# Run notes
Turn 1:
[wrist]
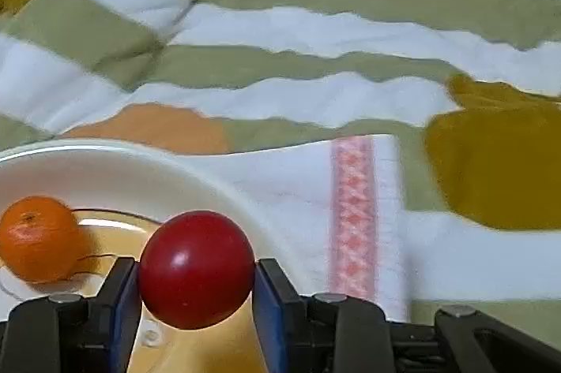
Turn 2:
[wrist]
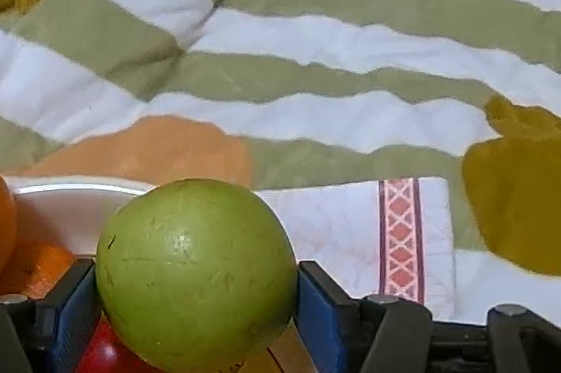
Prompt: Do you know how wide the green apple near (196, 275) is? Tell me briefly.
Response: Looks like 0.04 meters.

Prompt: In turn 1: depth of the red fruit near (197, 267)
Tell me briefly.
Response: The depth is 0.13 meters.

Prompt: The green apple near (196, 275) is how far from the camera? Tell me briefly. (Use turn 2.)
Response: Looks like 0.12 meters.

